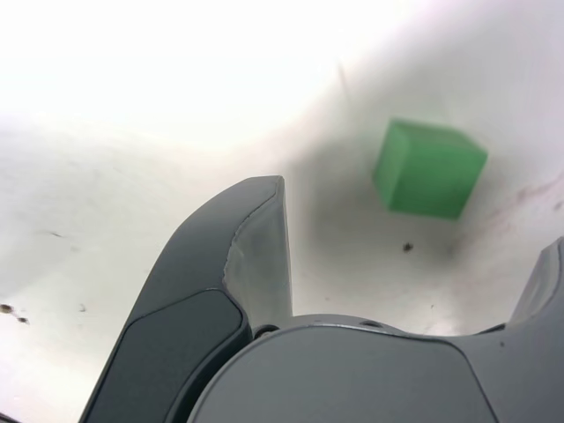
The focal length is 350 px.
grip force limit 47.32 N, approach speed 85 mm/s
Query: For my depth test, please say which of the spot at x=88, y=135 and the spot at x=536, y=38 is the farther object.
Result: spot at x=88, y=135
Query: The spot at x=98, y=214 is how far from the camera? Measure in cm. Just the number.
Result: 23.7
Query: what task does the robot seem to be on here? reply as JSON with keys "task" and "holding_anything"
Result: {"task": "probably picking up the green cube", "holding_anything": false}
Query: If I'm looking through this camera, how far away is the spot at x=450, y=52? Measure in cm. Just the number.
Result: 17.8
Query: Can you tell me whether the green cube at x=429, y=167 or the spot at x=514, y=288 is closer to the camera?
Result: green cube at x=429, y=167
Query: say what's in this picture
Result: A dark grey gripper is open over a white, marked surface with a blurry green block on it.
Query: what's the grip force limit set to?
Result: 47.32 N
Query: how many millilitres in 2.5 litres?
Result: 2500 ml
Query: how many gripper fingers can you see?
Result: Two gripper fingers are visible, one on each side.
